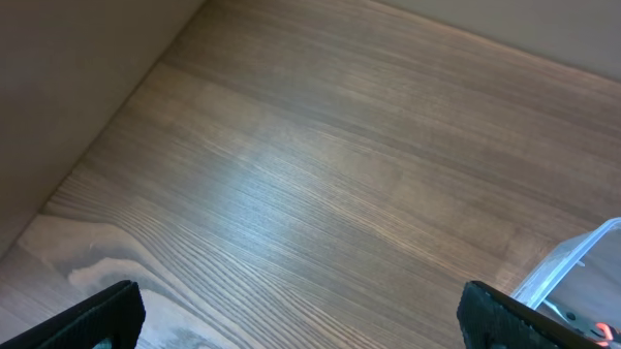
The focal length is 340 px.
The distance between the lens and the point at (x=111, y=159) is 534 mm.
Weighing the point at (x=297, y=305) against the point at (x=301, y=114) for camera distance, the nearer is the point at (x=297, y=305).
By my estimate, the point at (x=569, y=41) is 499 mm from the camera.
